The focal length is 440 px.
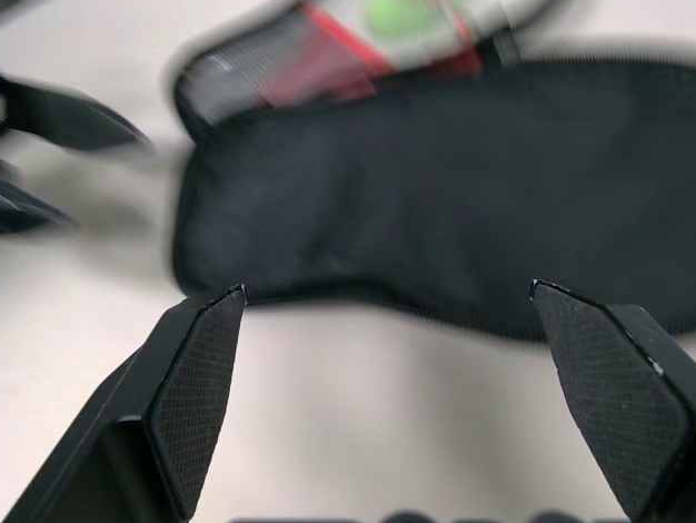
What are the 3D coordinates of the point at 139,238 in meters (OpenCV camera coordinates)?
(-0.113, -0.012, 0.235)

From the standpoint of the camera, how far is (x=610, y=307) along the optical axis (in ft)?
0.26

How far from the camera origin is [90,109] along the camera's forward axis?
197 millimetres

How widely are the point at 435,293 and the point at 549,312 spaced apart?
0.08 meters

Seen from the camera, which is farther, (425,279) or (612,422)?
(425,279)

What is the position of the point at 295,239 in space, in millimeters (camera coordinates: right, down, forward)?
(-25, -10, 207)

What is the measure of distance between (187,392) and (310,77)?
0.818 feet

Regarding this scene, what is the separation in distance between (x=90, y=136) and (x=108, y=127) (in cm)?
1.1

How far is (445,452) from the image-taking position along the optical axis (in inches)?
5.72

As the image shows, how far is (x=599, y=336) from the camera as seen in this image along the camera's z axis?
79mm

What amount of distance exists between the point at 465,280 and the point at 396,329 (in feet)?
0.11

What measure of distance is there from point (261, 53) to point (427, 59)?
0.12 meters

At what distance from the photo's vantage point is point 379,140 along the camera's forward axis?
23.1 cm

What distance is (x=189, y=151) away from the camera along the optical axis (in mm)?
260

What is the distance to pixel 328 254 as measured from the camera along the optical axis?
0.653 feet

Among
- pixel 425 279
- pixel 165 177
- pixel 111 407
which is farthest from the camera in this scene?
pixel 165 177

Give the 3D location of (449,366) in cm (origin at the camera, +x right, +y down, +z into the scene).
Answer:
(3.7, 3.9, 16.2)

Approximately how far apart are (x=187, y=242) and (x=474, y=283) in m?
0.14

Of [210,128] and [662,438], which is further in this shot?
[210,128]

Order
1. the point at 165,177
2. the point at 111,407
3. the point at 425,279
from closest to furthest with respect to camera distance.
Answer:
the point at 111,407, the point at 425,279, the point at 165,177

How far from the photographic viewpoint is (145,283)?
21.7 cm

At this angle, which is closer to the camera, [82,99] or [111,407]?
[111,407]

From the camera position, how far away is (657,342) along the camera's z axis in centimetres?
7.0
